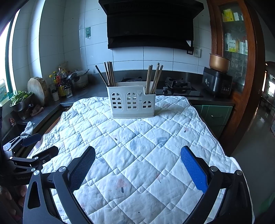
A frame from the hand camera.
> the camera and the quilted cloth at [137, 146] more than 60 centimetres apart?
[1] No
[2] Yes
1
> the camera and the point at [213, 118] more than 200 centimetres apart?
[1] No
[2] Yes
1
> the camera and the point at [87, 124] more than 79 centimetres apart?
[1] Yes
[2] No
2
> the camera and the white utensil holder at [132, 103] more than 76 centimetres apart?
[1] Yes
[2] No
2
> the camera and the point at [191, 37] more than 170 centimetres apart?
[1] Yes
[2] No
2
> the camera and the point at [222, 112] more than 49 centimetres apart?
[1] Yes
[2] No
1
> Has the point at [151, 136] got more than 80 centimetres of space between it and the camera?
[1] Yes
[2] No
2
